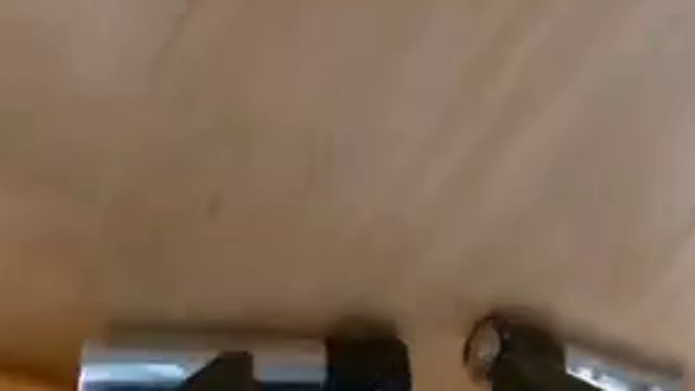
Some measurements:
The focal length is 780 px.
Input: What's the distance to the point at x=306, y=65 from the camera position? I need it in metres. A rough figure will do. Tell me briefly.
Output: The depth of the point at x=306, y=65 is 0.09 meters.
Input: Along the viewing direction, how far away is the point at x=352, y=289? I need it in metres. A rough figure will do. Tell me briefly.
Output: From the lens, the point at x=352, y=289 is about 0.11 meters away.
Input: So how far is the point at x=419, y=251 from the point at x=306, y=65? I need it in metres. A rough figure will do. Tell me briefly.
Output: Taking depth into account, the point at x=419, y=251 and the point at x=306, y=65 are 0.03 meters apart.
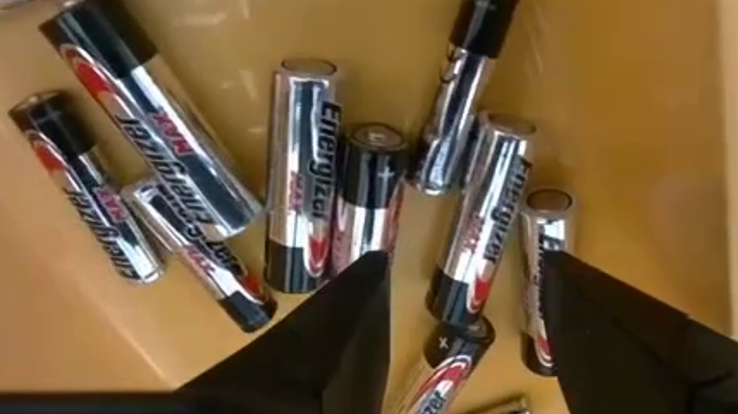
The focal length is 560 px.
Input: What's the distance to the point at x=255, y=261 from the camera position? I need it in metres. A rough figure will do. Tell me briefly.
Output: The depth of the point at x=255, y=261 is 0.13 meters.
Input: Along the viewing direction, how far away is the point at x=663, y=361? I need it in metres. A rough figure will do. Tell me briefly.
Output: From the lens, the point at x=663, y=361 is about 0.06 meters away.
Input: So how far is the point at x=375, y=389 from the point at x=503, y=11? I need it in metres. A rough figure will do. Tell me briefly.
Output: Taking depth into account, the point at x=375, y=389 and the point at x=503, y=11 are 0.07 meters apart.
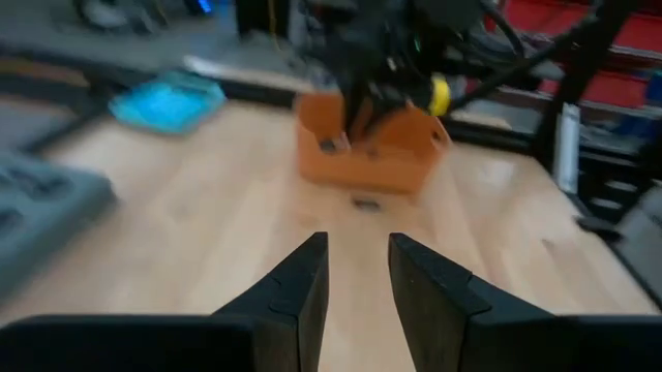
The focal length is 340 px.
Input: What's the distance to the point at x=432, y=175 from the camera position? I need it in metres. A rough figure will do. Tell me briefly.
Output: The depth of the point at x=432, y=175 is 0.53 meters.
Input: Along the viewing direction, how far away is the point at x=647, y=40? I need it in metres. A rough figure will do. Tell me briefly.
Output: From the lens, the point at x=647, y=40 is about 2.05 meters away.
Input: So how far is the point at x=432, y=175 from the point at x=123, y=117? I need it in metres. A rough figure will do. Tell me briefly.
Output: Taking depth into account, the point at x=432, y=175 and the point at x=123, y=117 are 0.48 meters apart.
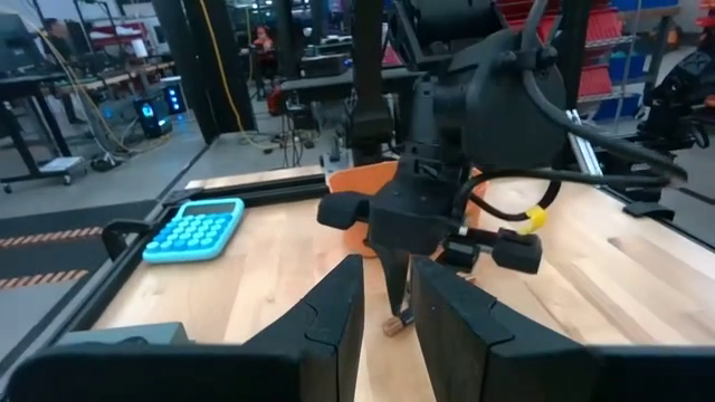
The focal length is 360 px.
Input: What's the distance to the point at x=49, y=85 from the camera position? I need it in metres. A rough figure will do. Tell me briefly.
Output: The depth of the point at x=49, y=85 is 3.58 meters.
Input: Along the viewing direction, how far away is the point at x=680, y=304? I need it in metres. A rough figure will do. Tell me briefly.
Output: From the lens, the point at x=680, y=304 is about 0.36 meters away.
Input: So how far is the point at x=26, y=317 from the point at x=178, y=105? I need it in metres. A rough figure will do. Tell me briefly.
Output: Taking depth into account, the point at x=26, y=317 and the point at x=178, y=105 are 4.04 meters apart.
